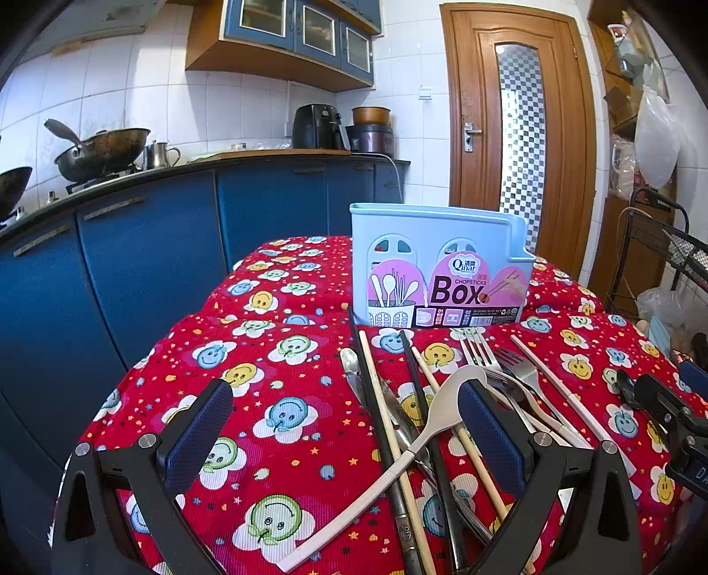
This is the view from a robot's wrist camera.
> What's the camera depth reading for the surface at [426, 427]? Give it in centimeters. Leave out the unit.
13.6
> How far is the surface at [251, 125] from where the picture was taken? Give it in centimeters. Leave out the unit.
109.4
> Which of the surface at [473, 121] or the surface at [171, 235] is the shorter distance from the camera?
surface at [171, 235]
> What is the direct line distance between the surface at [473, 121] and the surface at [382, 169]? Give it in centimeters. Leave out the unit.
62.2
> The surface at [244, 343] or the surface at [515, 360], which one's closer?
surface at [515, 360]
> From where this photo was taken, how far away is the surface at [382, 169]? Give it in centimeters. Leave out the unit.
128.0
